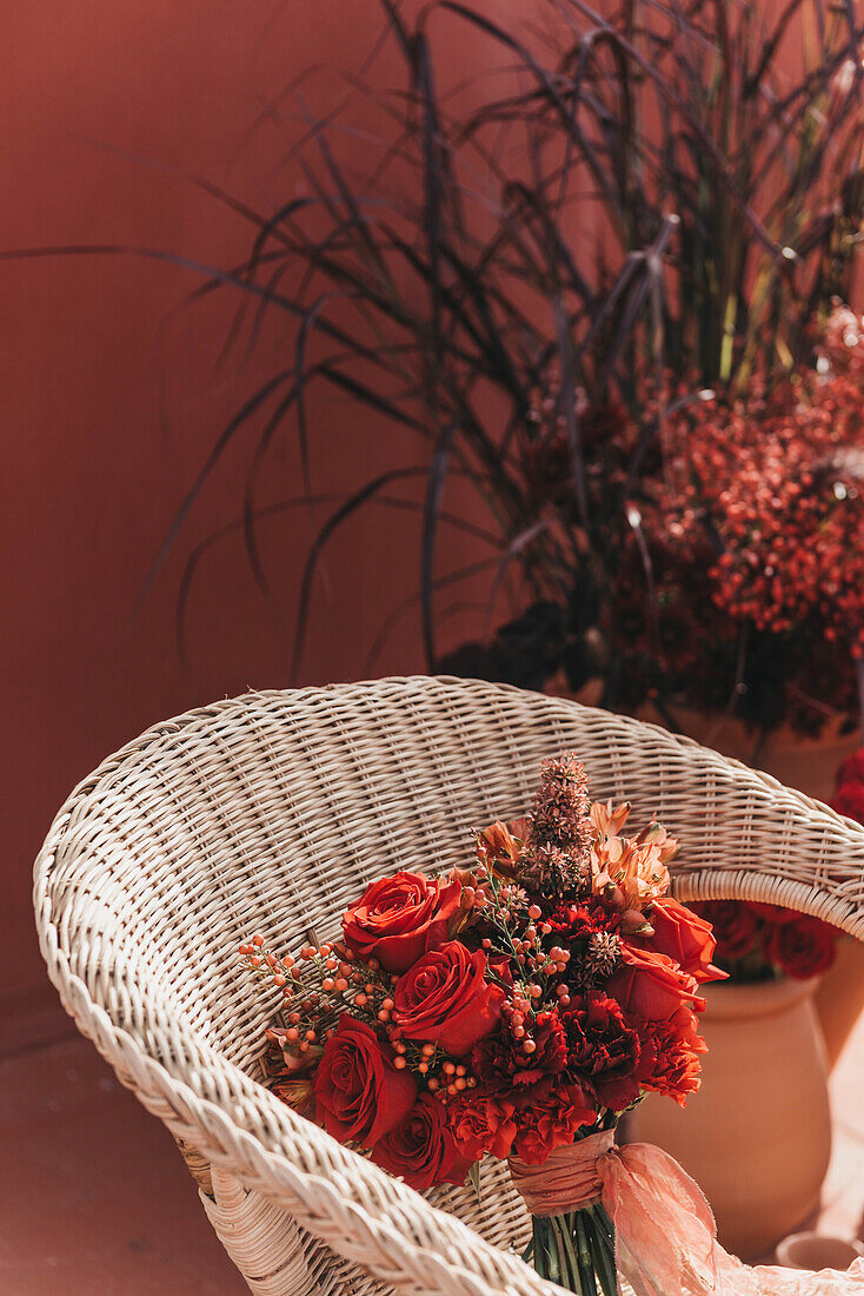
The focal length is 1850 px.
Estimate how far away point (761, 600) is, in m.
1.49
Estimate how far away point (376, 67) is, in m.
2.06
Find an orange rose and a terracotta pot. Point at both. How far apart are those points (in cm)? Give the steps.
Orange rose: at (652, 985), depth ≈ 103.0 cm
Terracotta pot: at (751, 1115), depth ≈ 155.3 cm
Difference across the image ≈ 25.1 cm
Depth difference = 155.3 - 103.0 = 52.3 cm
Straight-line distance = √(difference across the image² + depth difference²) = √(25.1² + 52.3²) = 58.0 cm
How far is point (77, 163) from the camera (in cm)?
184.4
